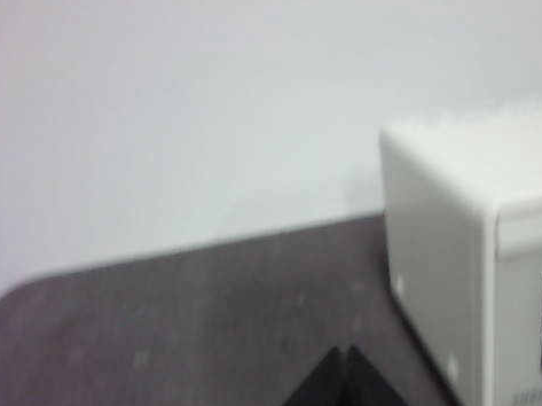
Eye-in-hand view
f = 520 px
lateral delta fingertips to the oven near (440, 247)
A rough figure will do. -> right 6 centimeters
At what distance from the camera does the oven appear? A rough figure will do. -> approximately 35 centimeters
